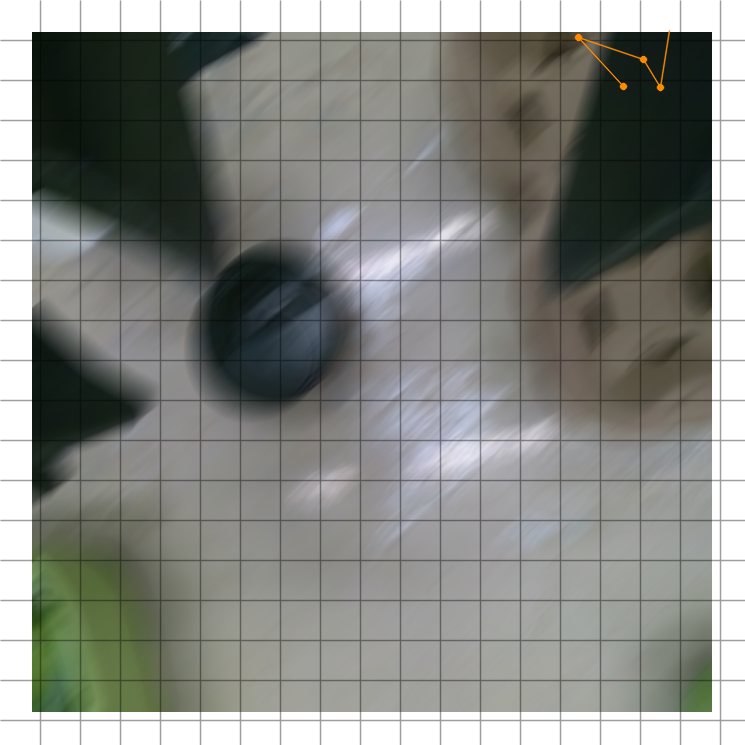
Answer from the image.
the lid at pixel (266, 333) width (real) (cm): 9
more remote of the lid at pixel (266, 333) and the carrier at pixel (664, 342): lid
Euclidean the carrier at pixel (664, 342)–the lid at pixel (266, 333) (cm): 22
